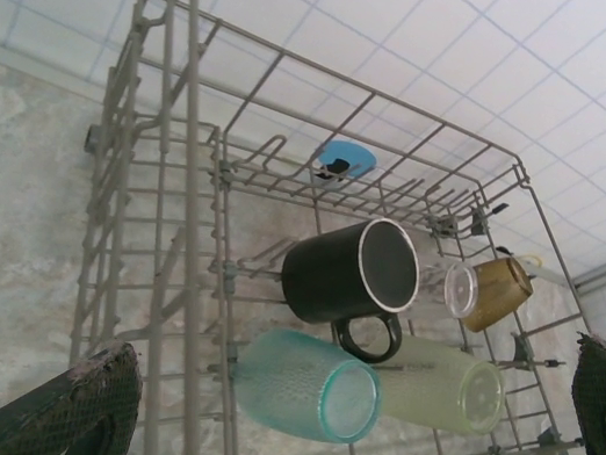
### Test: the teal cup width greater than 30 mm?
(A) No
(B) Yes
B

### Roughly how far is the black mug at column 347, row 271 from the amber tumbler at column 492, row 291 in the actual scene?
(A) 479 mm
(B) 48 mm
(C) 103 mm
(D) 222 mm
D

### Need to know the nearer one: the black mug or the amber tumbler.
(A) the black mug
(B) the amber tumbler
A

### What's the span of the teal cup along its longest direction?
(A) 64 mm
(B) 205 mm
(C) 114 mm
C

